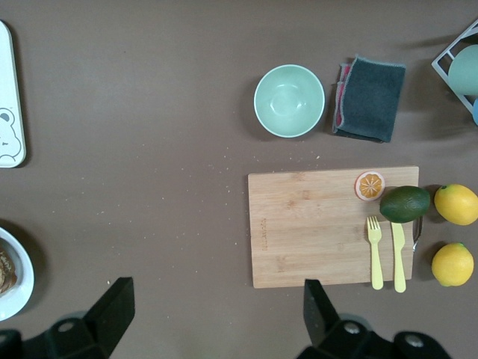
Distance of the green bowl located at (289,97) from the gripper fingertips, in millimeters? It's 426 mm.
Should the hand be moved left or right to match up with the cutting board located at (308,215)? Right.
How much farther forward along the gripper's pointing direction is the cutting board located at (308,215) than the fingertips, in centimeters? 39.7 cm ahead.
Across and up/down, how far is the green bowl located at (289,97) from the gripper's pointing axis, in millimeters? It's 102 mm right and 167 mm up in the gripper's frame.
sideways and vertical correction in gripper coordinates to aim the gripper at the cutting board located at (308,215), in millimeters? You'd move 146 mm right and 54 mm down.
